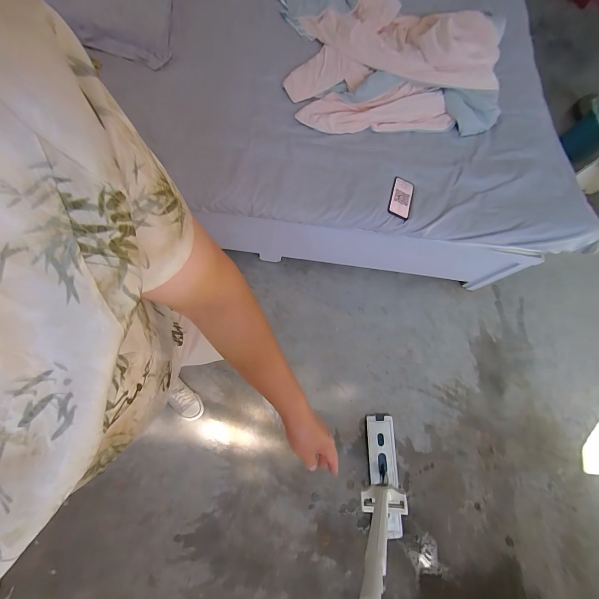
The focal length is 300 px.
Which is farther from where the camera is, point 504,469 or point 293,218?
point 504,469

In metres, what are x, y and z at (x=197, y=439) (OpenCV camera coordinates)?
(-0.401, 0.547, 1.181)

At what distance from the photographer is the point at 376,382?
53.28 inches

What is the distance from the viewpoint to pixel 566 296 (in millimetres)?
1609

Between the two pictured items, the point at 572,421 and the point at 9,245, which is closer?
the point at 9,245

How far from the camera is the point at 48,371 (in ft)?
0.497

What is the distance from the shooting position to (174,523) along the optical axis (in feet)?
3.605

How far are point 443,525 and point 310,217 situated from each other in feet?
4.438

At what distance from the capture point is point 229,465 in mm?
1176

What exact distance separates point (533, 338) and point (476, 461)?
69.8 centimetres

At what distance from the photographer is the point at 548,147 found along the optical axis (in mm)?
1158

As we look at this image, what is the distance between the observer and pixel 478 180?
3.737 ft

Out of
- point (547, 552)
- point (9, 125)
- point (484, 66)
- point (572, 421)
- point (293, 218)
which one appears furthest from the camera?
point (572, 421)

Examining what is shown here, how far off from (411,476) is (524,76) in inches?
69.76

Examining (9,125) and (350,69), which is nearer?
(9,125)

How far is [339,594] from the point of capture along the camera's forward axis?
1.088 metres

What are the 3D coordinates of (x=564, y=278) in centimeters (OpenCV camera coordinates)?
(143.5, -11.3, 163.1)

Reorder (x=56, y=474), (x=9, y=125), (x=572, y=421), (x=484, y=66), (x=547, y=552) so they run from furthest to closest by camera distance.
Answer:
1. (x=572, y=421)
2. (x=547, y=552)
3. (x=484, y=66)
4. (x=56, y=474)
5. (x=9, y=125)

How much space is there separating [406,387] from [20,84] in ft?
4.796

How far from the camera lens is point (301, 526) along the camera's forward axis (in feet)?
3.801

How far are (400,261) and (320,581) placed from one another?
1.258m

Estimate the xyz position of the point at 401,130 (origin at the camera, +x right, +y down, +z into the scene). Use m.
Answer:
(0.399, -0.658, 1.173)

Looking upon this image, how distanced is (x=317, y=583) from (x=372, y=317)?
1043 mm
